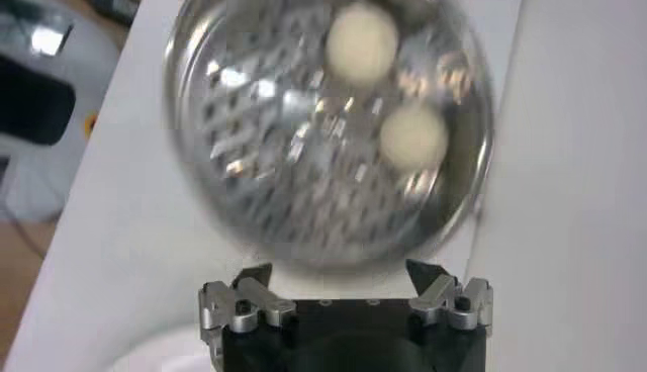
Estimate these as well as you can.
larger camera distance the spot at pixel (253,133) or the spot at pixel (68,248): The spot at pixel (68,248).
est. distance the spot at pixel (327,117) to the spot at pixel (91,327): 37.7 centimeters.
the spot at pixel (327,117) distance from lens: 34.6 centimeters.
